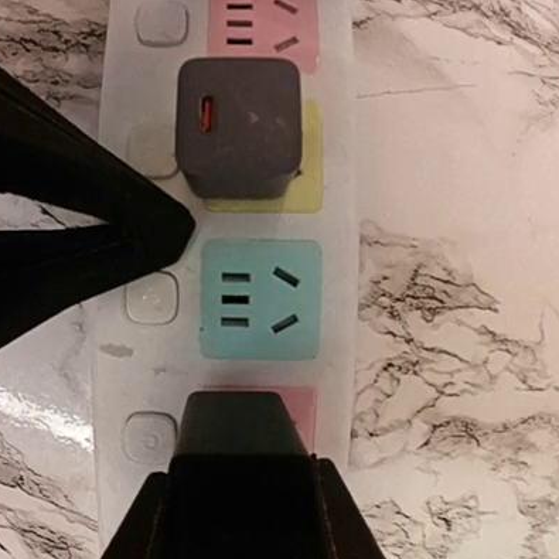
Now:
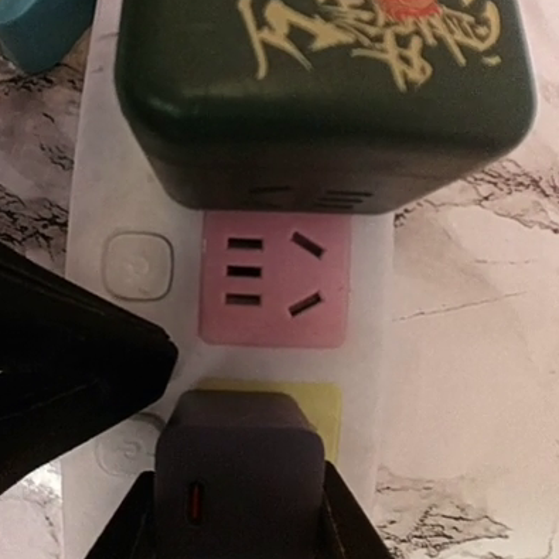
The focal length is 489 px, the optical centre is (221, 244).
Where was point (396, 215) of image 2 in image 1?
[360, 21]
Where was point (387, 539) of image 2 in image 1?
[382, 296]
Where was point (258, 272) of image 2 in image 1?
[250, 23]
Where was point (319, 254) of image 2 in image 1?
[294, 11]
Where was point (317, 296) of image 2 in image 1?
[295, 38]
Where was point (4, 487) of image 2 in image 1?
moved
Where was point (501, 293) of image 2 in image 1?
[455, 83]
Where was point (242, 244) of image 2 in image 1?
[238, 5]
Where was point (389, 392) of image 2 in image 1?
[368, 153]
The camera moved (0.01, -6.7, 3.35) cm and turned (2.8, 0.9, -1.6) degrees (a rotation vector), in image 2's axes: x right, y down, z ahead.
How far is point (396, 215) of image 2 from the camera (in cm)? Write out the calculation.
In image 1: (360, 21)
Lens distortion: too large to triangulate
Estimated depth ≈ 14.1 cm
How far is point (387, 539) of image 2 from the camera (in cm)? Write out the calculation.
In image 1: (382, 296)
Lens distortion: too large to triangulate
Estimated depth ≈ 13.1 cm
